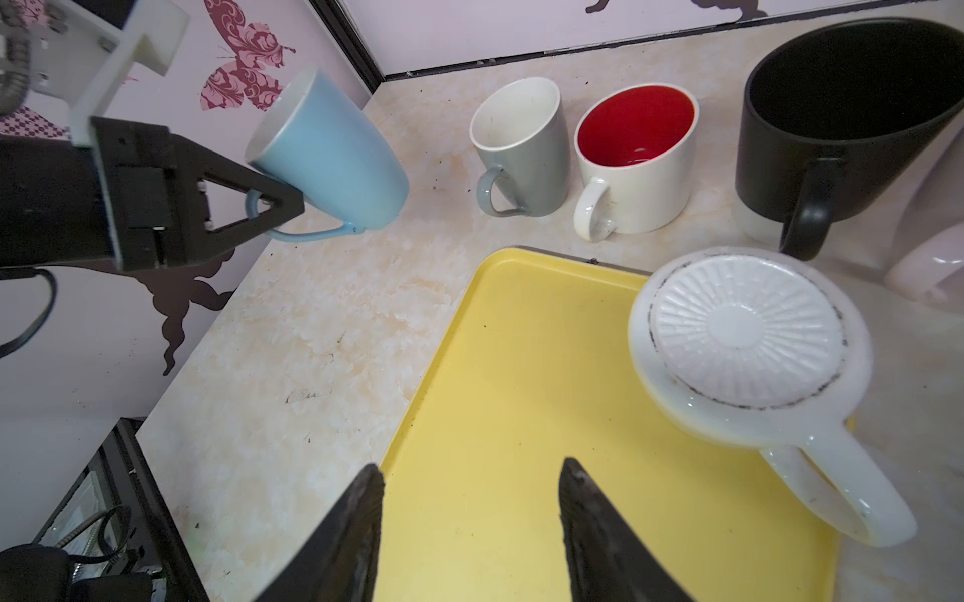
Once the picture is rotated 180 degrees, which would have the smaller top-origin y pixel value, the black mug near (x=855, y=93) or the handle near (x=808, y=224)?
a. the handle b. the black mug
a
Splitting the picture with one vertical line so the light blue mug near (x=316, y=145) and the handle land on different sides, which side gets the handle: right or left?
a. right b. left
a
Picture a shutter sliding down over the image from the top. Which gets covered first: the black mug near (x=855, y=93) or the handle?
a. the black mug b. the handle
a
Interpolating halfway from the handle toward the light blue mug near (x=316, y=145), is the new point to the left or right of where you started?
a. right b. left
b
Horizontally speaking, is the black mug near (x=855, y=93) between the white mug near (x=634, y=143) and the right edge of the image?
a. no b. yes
b
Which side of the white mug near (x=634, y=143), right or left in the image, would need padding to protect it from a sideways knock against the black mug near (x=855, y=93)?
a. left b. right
b
